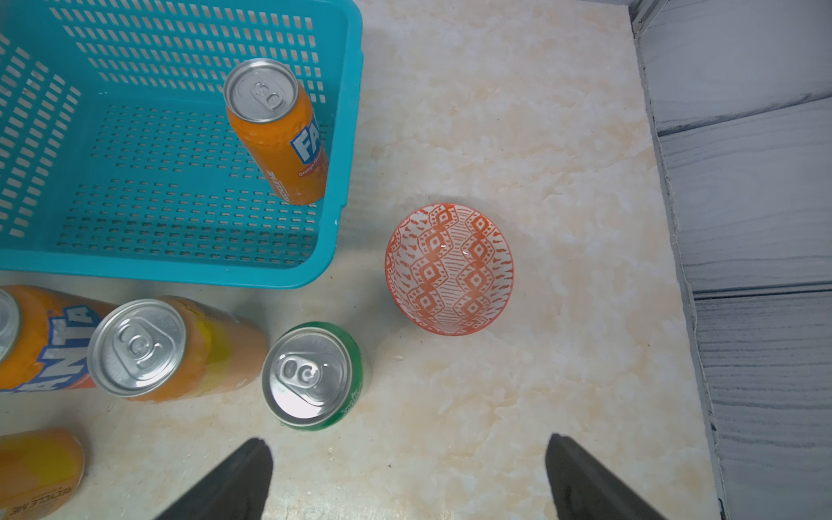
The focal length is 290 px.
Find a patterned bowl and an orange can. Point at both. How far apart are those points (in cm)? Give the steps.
Patterned bowl: pixel (449, 266), depth ≈ 30.4 cm
Orange can: pixel (273, 120), depth ≈ 21.6 cm
Offset in the image plane ≈ 17.3 cm
Depth offset = 30.4 − 21.6 = 8.8 cm
Distance = √(offset in the image plane² + depth offset²) = √(17.3² + 8.8²) = 19.4 cm
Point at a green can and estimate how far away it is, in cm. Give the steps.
Pixel: (316, 371)
Opposite edges: (277, 340), (348, 411)
Size in the image = √((348 − 277)² + (411 − 340)²) = 100 px
Real size ≈ 6.0 cm
Distance from the camera = focal length × real size ÷ size in the image = 290 × 6.0 ÷ 100 = 17.4 cm
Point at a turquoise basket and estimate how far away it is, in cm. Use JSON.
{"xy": [137, 192], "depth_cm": 31.1}
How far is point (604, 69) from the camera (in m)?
0.399
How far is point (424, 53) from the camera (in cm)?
38.5
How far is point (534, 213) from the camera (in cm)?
33.8
